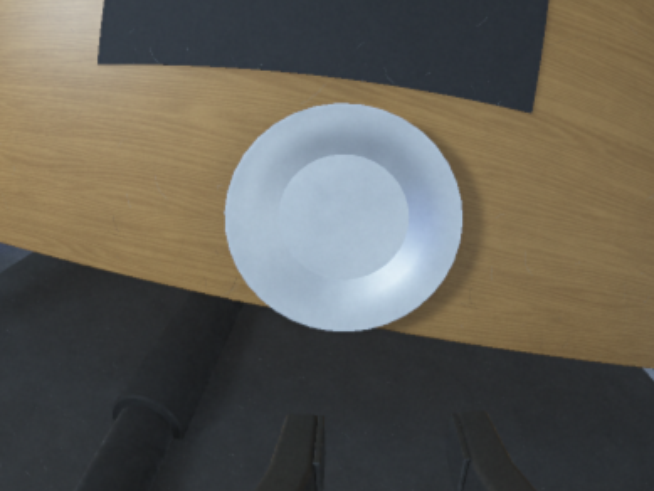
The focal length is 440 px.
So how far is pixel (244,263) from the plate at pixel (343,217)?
approximately 9.1 centimetres
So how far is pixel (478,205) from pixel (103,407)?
approximately 46.3 centimetres
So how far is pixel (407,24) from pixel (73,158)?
approximately 31.8 centimetres
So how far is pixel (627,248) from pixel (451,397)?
approximately 35.0 centimetres
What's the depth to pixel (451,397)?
approximately 61.0 centimetres
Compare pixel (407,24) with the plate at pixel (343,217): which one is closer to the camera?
pixel (407,24)
